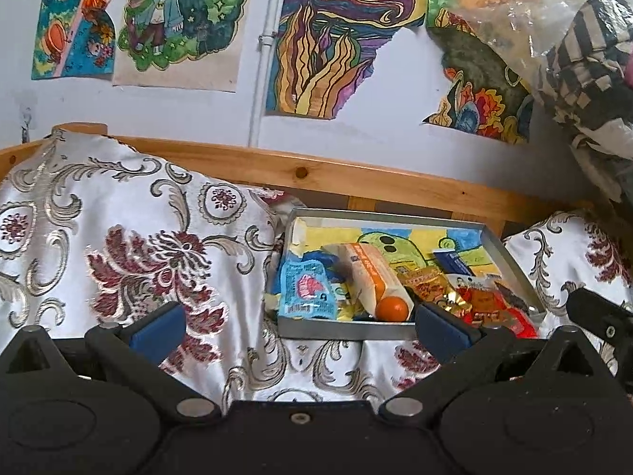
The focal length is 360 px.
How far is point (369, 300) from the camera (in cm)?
38.6
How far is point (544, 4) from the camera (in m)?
0.46
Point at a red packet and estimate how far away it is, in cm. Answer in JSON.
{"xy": [494, 310], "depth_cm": 37.0}
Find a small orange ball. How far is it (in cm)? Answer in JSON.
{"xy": [392, 309], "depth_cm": 37.1}
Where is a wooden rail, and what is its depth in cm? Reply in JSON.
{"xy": [344, 177], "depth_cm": 57.0}
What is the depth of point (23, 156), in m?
0.43
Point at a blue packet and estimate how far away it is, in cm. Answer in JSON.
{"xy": [307, 289], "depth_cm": 39.6}
